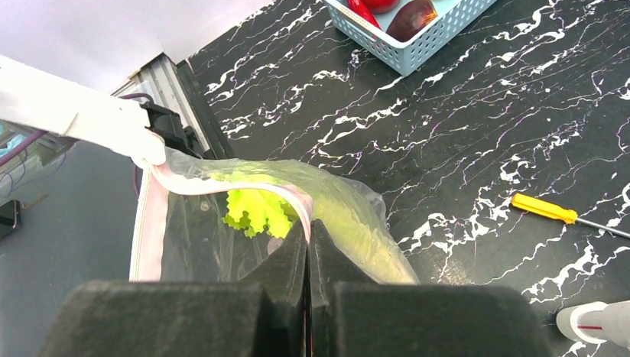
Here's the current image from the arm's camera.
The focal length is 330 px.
Q: Am I right that the yellow-handled screwdriver near (543,208) is closer to the camera than the spot at (554,11), or not? Yes or no?
A: Yes
Q: Am I right that the spot at (462,232) is closer to the camera than the spot at (23,343), or not? Yes or no?
A: Yes
Q: Am I right that the spot at (441,161) is closer to the camera than the spot at (307,241), or not? Yes or no?
A: No
Q: From the camera, how far is the spot at (621,215)? [centimeters]
A: Around 39.0 centimeters
Q: Depth of the spot at (90,117) from the viewer? [centimeters]
A: Around 39.0 centimeters
Q: I'd like to know the distance between the yellow-handled screwdriver near (543,208) and the spot at (554,11). [centimeters]
A: Around 33.2 centimeters
Q: Please estimate how far the spot at (307,241) lies from the spot at (621,215). [centimeters]
A: Around 45.7 centimeters
